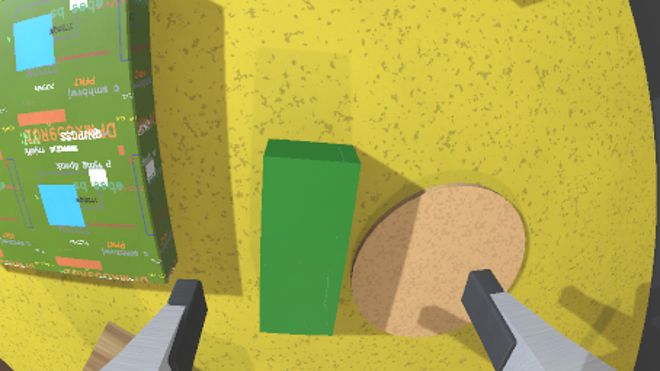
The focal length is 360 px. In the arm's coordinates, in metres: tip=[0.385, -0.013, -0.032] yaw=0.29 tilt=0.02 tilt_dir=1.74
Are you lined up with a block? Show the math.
Block: pixel (304, 233)
Spot straight below the gripper: (329, 228)
Gap right in the picture ≈ -0.009 m
Gap up in the picture ≈ -0.003 m
Picture right, in the arm's axes = (cos(yaw), sin(yaw)) = (cos(0.29), sin(0.29)) = (0.958, 0.286)
Picture up, in the arm's axes = (-sin(yaw), cos(yaw)) = (-0.286, 0.958)
Move = gap right · picture right + gap up · picture up = -0.009 · (0.958, 0.286) + (-0.003) · (-0.286, 0.958) = (-0.008, -0.005) m
New position = tip + move = (0.385, -0.013) + (-0.008, -0.005) = (0.377, -0.018) m
Distance to move = √((-0.008)² + (-0.005)²) = 0.009 m
Lined up (within 0.02 m)? 0.009 < 0.02, so yes
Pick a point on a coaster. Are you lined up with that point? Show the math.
Coaster: pixel (433, 258)
Spot straight below the gripper: (329, 228)
Gap right in the picture ≈ 0.053 m
Gap up in the picture ≈ -0.031 m
Picture right, in the arm's axes = (cos(yaw), sin(yaw)) = (cos(0.29), sin(0.29)) = (0.958, 0.286)
Picture up, in the arm's axes = (-sin(yaw), cos(yaw)) = (-0.286, 0.958)
Move = gap right · picture right + gap up · picture up = 0.053 · (0.958, 0.286) + (-0.031) · (-0.286, 0.958) = (0.060, -0.015) m
New position = tip + move = (0.385, -0.013) + (0.060, -0.015) = (0.445, -0.028) m
Distance to move = √(0.060² + (-0.015)²) = 0.062 m
Lined up (within 0.02 m)? 0.062 ≥ 0.02, so no
